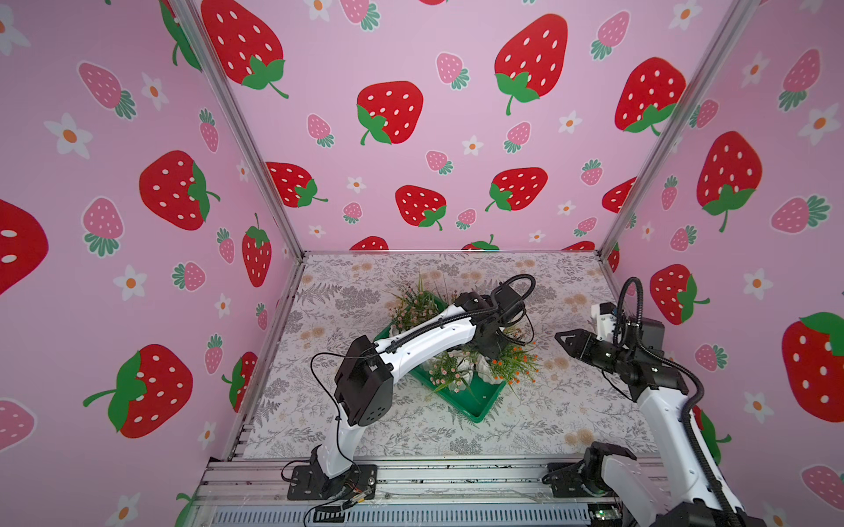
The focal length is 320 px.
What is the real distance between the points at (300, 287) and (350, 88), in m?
0.658
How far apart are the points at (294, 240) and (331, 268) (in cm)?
17.8
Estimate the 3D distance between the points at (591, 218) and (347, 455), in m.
1.078
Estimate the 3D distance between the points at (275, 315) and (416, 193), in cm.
64.2
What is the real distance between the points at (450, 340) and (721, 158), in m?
0.800
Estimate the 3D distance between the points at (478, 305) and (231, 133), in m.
0.826
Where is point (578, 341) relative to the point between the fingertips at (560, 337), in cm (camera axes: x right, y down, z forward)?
0.6, -0.7, -8.7
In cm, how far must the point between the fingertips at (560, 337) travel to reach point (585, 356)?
10.7
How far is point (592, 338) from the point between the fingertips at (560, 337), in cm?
10.8
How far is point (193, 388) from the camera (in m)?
0.732
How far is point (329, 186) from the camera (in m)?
1.063
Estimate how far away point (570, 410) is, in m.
0.862
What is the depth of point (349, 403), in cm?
51.7
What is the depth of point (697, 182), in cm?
82.7
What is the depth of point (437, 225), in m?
1.182
